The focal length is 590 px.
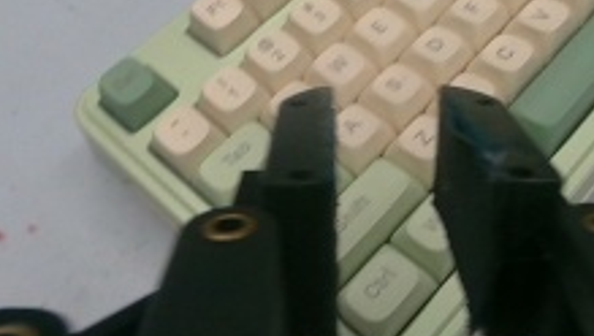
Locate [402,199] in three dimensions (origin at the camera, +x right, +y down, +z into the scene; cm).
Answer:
(2.8, 0.8, 15.5)

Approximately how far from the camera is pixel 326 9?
0.190 metres

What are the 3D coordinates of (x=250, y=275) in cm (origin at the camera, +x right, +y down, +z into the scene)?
(-0.5, 1.3, 7.0)

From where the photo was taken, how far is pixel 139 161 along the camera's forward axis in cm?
18.5

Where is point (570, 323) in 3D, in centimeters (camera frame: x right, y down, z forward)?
(3.5, 2.0, 7.1)

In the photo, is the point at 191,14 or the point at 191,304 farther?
the point at 191,14

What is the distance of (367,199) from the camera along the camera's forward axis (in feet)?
0.513

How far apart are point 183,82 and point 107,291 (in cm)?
7.2

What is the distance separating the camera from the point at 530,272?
8.1 cm

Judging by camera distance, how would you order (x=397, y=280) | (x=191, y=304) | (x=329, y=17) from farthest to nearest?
(x=329, y=17) > (x=397, y=280) > (x=191, y=304)

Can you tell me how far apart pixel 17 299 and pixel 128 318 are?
0.150 metres

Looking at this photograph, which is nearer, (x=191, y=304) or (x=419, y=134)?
(x=191, y=304)

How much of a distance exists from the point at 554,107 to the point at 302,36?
80 mm

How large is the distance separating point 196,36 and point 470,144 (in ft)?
0.444

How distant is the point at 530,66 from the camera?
0.168m

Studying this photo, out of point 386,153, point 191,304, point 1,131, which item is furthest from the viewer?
point 1,131

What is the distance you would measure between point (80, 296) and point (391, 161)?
0.110 metres

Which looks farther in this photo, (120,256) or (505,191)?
(120,256)

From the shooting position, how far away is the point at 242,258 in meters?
0.073

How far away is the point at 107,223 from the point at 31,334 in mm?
149

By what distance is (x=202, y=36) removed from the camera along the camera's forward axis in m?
0.200

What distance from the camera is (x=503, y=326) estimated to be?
0.083 m

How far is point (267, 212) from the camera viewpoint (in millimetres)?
82
